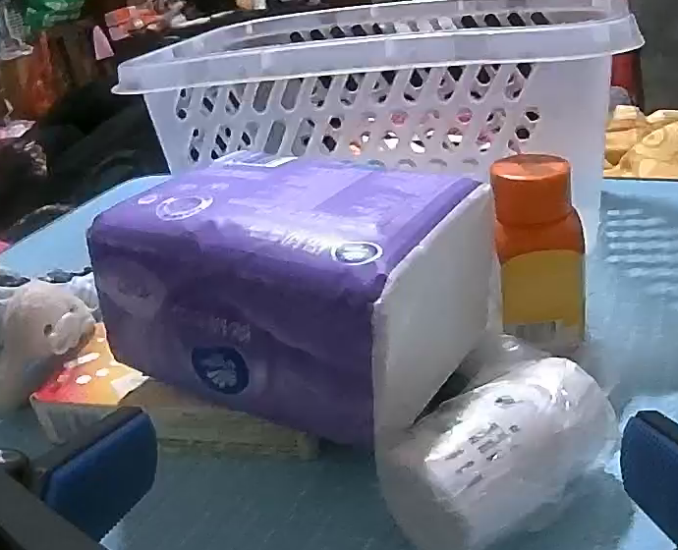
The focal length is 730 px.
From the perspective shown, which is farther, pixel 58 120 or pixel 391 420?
pixel 58 120

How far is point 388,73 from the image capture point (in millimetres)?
340

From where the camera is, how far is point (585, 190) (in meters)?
0.345

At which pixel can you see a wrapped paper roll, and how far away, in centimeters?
[499, 461], 19.7 centimeters

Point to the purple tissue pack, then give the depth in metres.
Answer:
(283, 294), 0.219 metres

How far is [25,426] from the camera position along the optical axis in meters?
0.315

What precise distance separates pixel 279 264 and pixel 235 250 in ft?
0.057

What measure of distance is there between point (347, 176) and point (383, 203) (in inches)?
1.17

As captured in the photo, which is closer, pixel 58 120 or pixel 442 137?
pixel 442 137

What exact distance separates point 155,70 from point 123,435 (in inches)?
11.83

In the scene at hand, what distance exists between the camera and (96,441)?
112 mm

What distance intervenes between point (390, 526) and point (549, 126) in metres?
0.197

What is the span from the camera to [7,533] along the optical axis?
2.87 inches

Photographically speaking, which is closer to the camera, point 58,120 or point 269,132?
point 269,132

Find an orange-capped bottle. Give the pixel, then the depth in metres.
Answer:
[538, 254], 0.278 metres

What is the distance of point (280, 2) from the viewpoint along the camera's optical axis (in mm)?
2816

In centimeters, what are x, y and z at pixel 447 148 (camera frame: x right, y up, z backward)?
(5.2, 6.1, -35.1)

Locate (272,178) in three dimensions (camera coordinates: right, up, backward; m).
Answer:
(-0.025, 0.035, -0.268)

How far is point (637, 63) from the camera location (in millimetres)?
2477

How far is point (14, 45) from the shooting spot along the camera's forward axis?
115.74 inches
